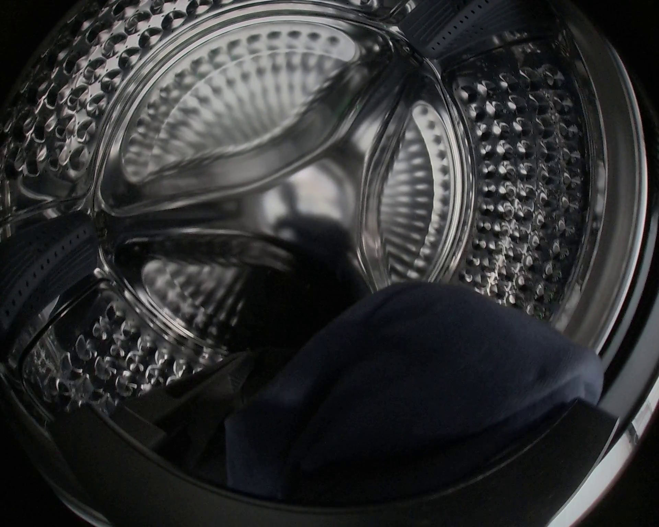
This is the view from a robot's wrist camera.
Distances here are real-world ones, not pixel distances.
Tell me how far it is between the point at (467, 203) and the point at (459, 136).
=> 4.1 inches
How far does the point at (190, 296) lie from the point of view of this shot?
=> 7.2 inches
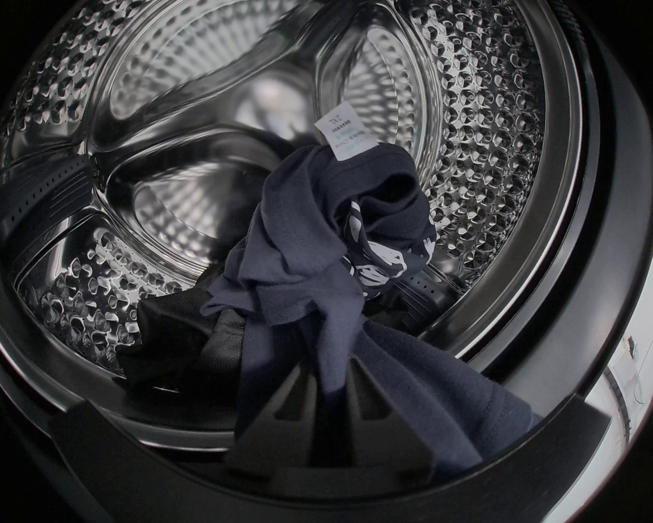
Tell me how far it is between the point at (299, 133) and the steel drum at (203, 136).
=> 4.0 inches
How far does the point at (409, 128) lie from the point of view of this shot?
=> 9.1 inches
